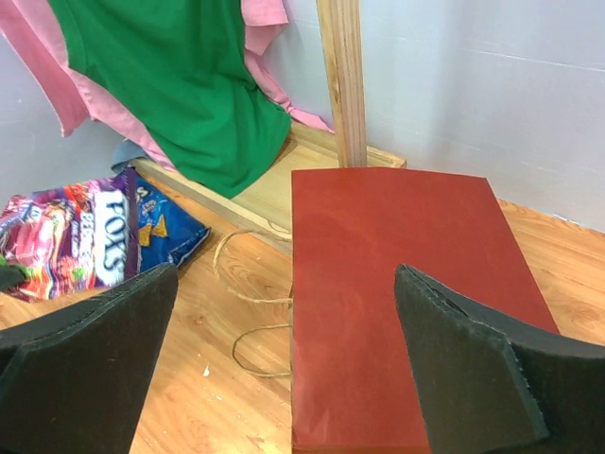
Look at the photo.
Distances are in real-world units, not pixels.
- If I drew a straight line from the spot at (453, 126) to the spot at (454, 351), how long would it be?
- 534 millimeters
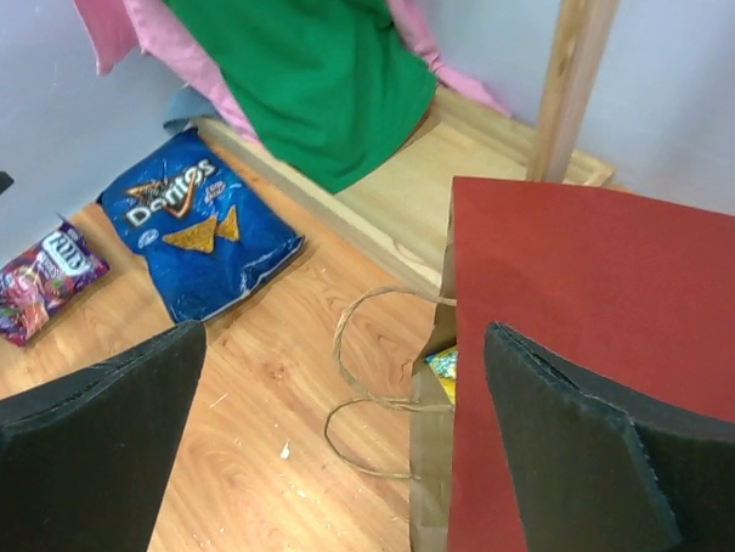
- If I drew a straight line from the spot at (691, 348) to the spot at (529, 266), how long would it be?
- 117 millimeters
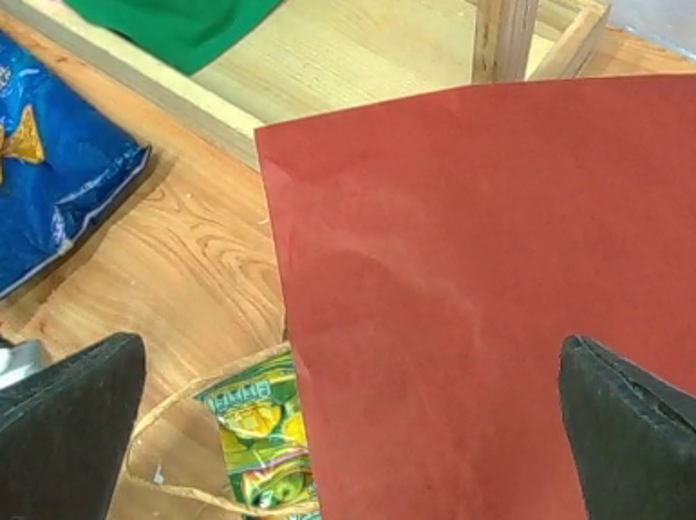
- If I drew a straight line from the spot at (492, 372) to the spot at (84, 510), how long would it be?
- 219 millimeters
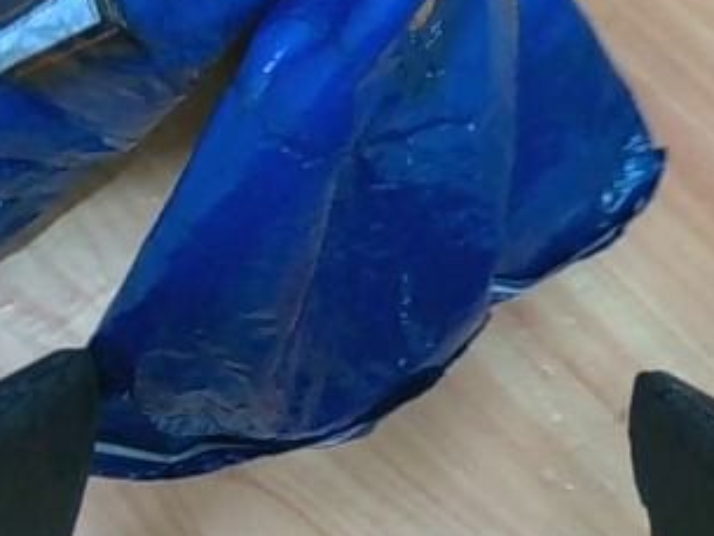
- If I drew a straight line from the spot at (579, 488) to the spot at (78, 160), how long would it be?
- 142 millimeters
